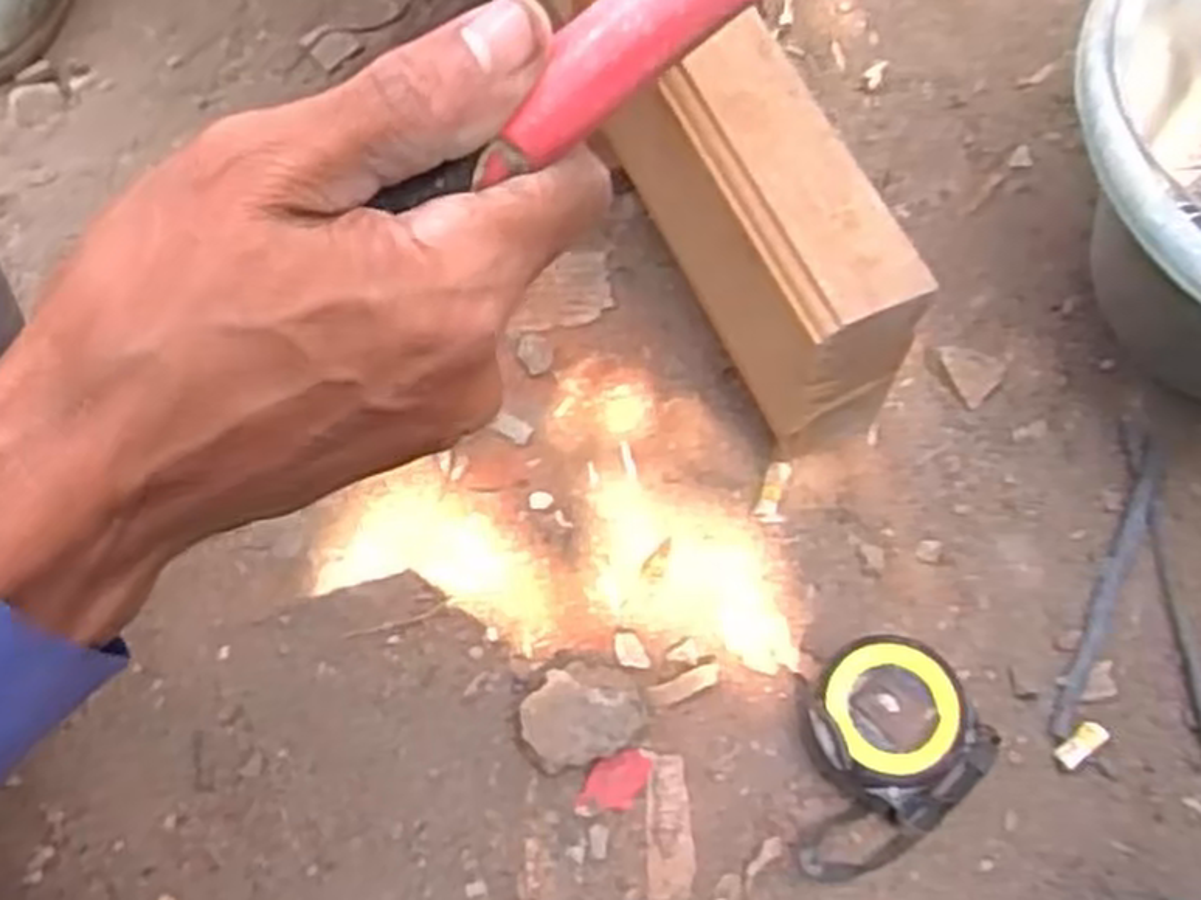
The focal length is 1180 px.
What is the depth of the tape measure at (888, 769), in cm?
53.7
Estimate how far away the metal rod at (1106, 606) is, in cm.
57.7
